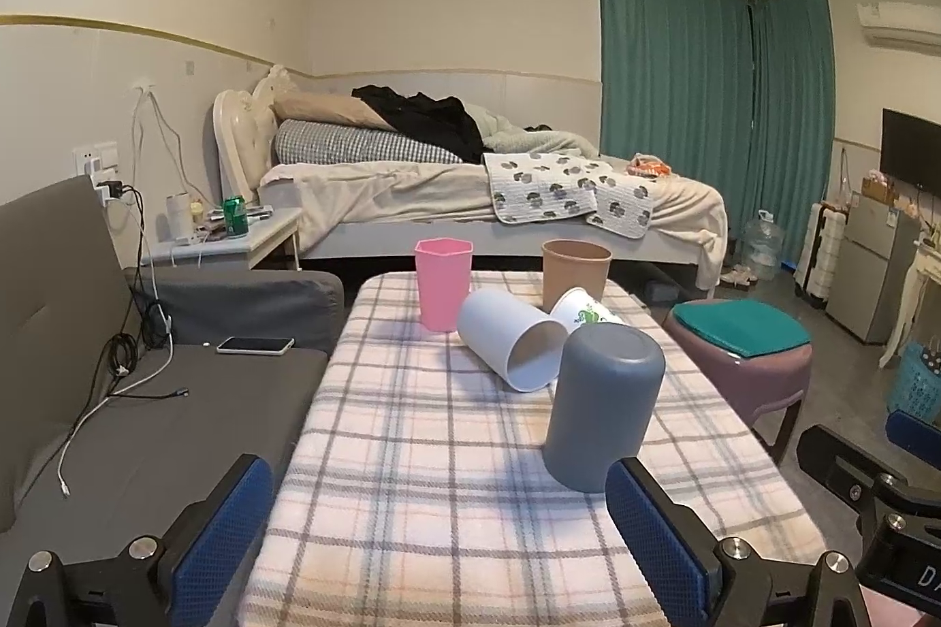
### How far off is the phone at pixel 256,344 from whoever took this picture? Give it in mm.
~827 mm

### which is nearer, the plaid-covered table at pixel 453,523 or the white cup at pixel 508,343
The plaid-covered table

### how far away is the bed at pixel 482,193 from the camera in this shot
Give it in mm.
~1468 mm

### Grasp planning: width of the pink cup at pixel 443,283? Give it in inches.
~2.2 in

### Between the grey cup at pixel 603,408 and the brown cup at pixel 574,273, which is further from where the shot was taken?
The brown cup

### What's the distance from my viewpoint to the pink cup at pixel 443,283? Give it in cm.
~44.4 cm

